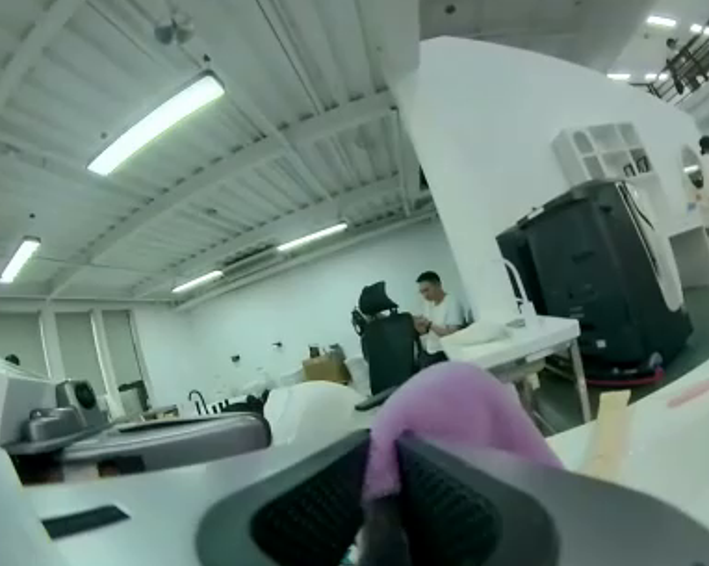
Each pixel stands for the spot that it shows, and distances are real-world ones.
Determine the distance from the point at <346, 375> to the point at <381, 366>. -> about 3.36 m
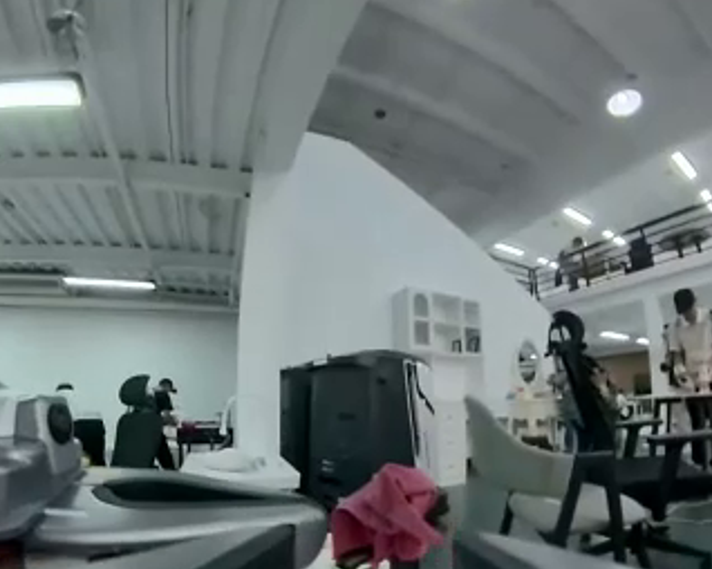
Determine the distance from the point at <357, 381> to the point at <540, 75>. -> about 6.17 m
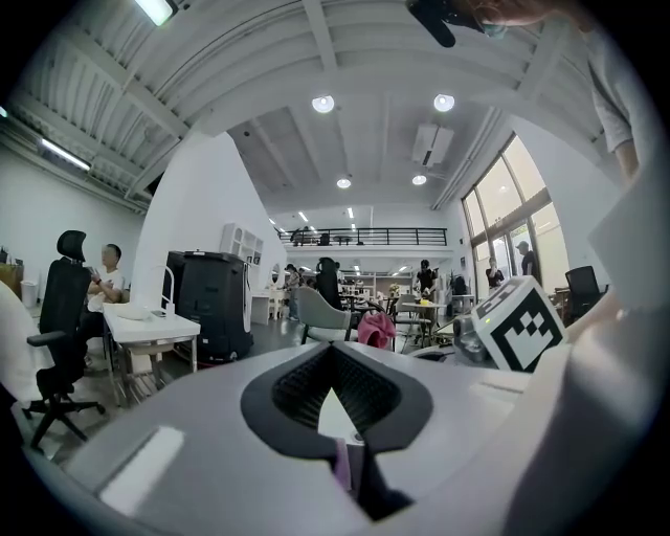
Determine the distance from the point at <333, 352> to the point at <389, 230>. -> about 6.99 m
